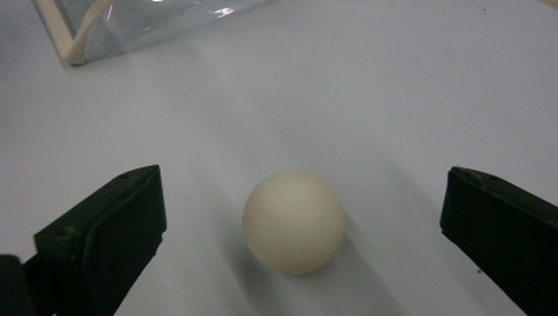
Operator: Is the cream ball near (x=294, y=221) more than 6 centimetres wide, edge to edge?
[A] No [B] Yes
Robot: [A] No
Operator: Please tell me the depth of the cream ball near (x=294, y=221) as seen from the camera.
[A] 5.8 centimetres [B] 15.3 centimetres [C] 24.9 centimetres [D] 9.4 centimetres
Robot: [D] 9.4 centimetres
